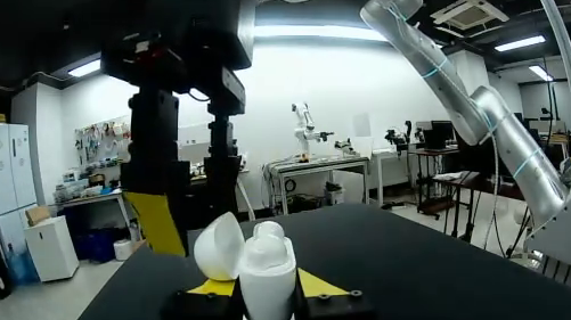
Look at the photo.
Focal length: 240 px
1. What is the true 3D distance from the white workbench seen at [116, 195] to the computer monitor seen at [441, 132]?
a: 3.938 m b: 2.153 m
a
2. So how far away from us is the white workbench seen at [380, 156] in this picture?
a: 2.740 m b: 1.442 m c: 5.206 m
a
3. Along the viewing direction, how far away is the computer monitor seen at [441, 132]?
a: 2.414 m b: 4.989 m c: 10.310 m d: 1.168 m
a
